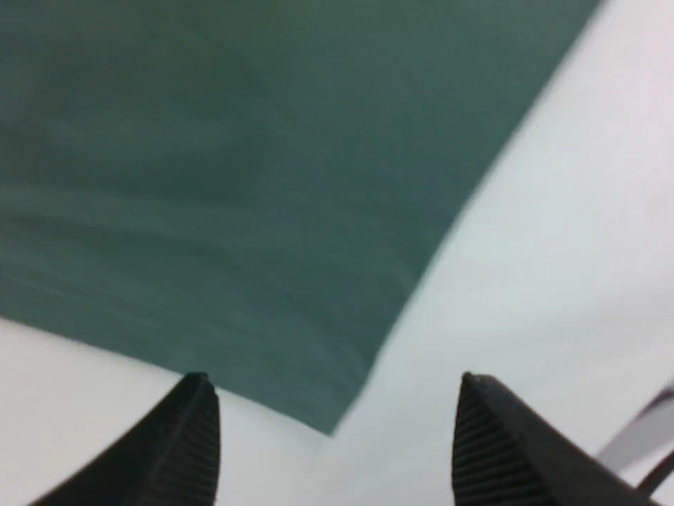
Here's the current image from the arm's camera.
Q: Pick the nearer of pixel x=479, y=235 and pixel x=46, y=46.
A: pixel x=46, y=46
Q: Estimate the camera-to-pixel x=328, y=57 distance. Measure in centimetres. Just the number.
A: 16.1
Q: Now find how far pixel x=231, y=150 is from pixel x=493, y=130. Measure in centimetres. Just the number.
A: 7.1
